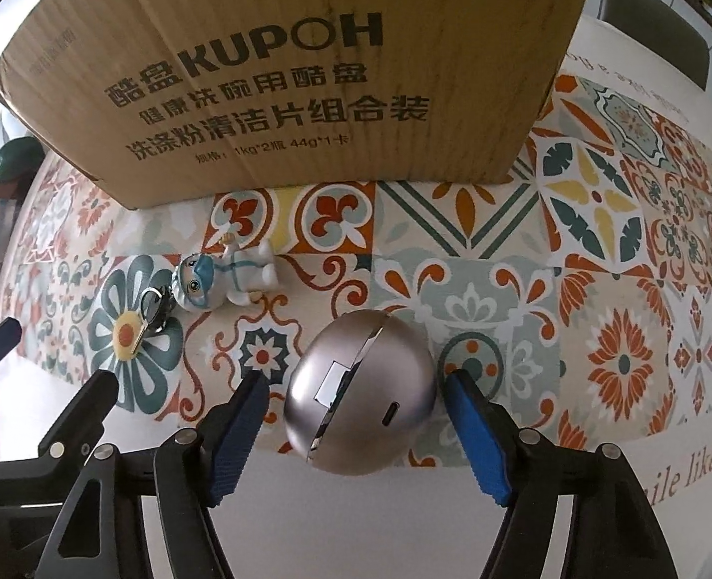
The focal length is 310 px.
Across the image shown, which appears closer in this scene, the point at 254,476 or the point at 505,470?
the point at 505,470

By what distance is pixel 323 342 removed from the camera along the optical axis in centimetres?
10.4

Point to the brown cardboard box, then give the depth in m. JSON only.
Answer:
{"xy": [276, 76], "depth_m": 0.083}

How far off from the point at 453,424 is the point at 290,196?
5.20 inches

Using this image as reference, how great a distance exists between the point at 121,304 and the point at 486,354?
20.2cm

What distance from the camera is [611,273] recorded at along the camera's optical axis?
0.125 meters

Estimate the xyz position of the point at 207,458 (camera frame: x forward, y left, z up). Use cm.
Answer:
(6.5, 3.9, -4.4)

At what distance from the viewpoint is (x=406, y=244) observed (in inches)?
5.51

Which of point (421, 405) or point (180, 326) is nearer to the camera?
point (421, 405)

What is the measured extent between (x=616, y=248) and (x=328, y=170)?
0.548ft

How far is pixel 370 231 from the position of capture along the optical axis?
0.144 m

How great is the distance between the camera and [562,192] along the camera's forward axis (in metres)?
0.141

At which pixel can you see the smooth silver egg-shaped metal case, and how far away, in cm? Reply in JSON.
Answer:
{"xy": [360, 391], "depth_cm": 9.5}

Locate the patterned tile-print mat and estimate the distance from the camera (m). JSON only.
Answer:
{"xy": [600, 261], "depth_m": 0.128}

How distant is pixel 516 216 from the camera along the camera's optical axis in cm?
13.9

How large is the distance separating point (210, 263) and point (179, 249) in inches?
2.03

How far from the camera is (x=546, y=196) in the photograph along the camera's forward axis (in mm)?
141

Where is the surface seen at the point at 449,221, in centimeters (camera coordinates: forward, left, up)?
(14.1, -4.5, 3.3)

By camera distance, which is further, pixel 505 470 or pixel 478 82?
pixel 478 82

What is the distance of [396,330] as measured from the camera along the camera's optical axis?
0.339 ft
